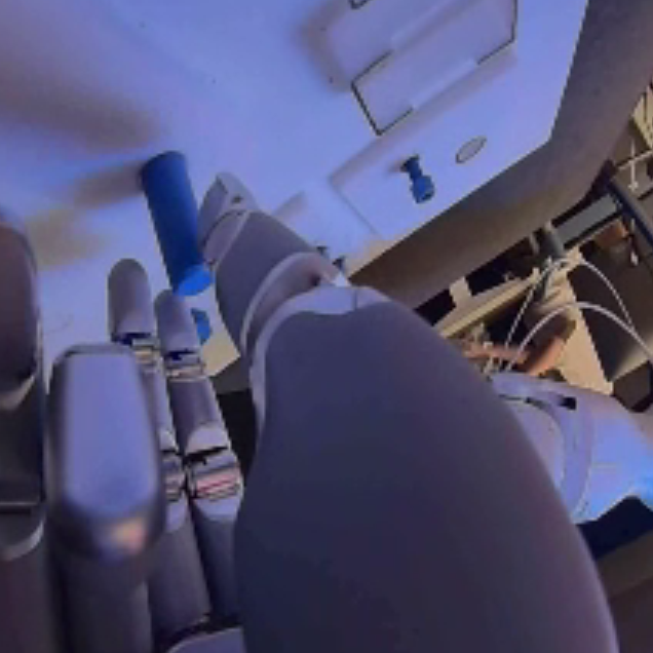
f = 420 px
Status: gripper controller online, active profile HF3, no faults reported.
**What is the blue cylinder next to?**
The tip of the robot's thumb.

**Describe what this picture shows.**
A grey robotic hand reaches toward a blue cylinder on a pale tabletop, with a smaller blue piece farther along the table and white cables off to the side.

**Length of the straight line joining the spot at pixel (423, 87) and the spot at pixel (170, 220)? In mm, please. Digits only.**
108

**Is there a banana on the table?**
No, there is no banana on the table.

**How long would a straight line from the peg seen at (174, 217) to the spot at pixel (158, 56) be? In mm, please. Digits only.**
41

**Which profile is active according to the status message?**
The active profile is HF3.

